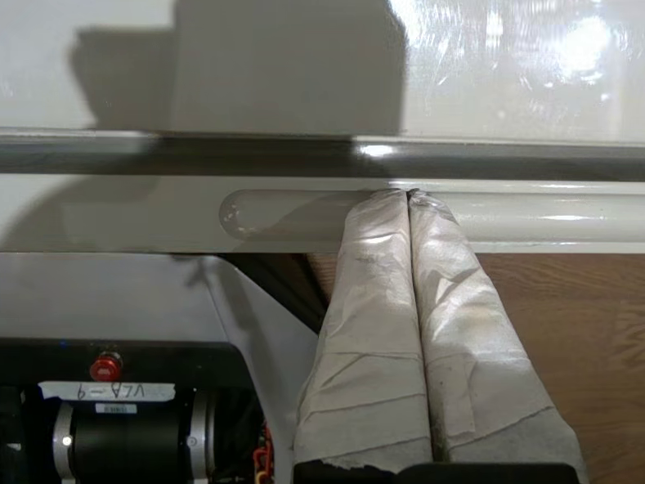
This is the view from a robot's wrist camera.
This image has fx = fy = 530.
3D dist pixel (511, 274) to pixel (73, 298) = 56.2 cm
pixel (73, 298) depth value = 49.2 cm
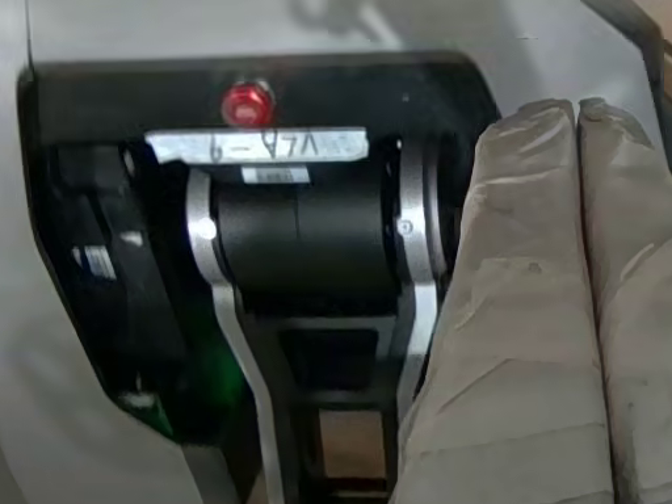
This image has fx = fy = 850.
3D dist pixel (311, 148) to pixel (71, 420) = 30.4 cm
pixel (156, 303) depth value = 63.9 cm
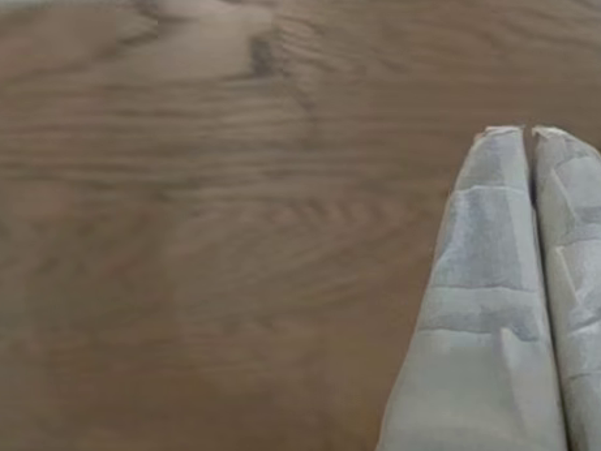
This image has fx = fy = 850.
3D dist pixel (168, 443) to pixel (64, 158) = 34.5 cm
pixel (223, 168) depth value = 86.6 cm
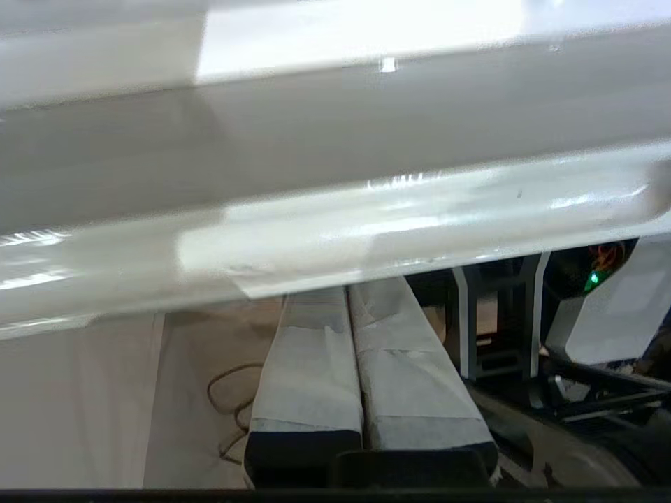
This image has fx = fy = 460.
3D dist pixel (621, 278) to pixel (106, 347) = 79.4 cm
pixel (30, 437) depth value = 61.8 cm
